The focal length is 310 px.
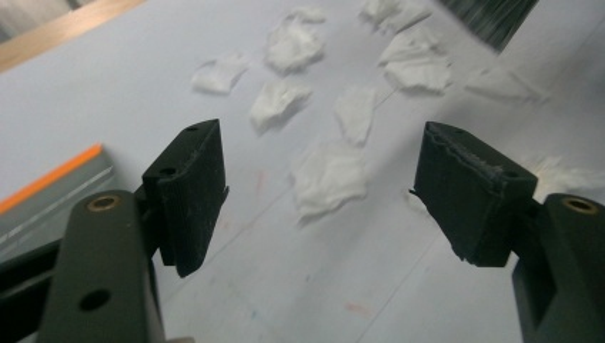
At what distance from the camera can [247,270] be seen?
0.186 meters

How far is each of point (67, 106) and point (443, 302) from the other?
326mm

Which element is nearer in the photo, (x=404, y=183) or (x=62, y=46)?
(x=404, y=183)

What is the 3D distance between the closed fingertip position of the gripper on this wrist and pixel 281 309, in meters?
0.106

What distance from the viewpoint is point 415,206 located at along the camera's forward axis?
7.96 inches

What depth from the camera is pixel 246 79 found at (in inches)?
10.83

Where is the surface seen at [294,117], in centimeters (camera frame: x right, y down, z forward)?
(-0.6, -4.3, 24.8)

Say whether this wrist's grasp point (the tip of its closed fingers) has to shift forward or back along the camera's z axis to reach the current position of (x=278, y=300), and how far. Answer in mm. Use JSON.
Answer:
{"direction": "forward", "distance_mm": 68}

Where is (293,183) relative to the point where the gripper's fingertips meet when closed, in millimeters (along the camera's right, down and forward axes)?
(-11, 13, 109)

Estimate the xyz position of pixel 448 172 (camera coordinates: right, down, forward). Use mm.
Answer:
(43, 0, 91)

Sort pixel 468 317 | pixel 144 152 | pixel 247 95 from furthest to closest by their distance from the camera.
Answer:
pixel 247 95, pixel 144 152, pixel 468 317

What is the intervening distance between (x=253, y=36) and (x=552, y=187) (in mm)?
279

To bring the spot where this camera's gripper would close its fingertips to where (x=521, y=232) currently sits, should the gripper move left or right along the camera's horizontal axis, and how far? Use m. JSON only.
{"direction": "right", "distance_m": 0.047}

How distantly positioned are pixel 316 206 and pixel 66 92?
0.253m

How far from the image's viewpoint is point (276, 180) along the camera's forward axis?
21.8 cm

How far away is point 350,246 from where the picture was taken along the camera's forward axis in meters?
0.190

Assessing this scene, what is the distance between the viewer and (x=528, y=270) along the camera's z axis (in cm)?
6.8

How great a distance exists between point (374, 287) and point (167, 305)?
0.391ft

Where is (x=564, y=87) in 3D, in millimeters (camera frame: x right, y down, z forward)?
(213, -68, 250)

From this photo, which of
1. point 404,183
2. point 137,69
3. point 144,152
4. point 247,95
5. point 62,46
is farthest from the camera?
point 62,46

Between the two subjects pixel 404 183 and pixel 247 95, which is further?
pixel 247 95

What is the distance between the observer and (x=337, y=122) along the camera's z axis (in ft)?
0.798

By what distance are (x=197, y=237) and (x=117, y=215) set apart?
0.069 ft

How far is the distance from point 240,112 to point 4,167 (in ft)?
0.601

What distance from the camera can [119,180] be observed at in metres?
0.223

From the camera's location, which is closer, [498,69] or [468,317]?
[468,317]

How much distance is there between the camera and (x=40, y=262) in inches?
2.52
